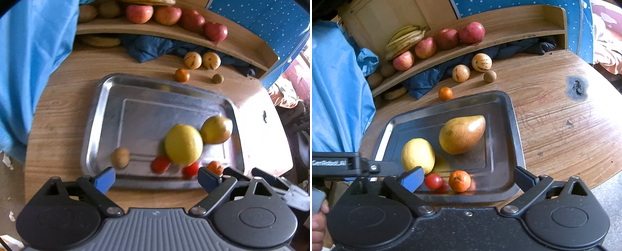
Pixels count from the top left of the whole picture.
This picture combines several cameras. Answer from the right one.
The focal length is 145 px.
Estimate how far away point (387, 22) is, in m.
0.304
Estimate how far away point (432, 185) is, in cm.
19.3
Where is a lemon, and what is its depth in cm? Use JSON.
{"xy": [417, 155], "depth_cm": 19.8}
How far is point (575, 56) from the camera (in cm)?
27.9
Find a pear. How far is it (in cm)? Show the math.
Pixel: (462, 134)
Opposite edges: (438, 137), (483, 133)
Span in pixels = sqrt((483 - 438)^2 + (137 - 133)^2) = 45 px
Physical span ≈ 6.5 cm
Distance = focal length * physical span / span in pixels = 145 * 6.5 / 45 = 20.9 cm
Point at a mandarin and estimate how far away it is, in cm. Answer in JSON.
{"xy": [459, 181], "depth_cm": 17.6}
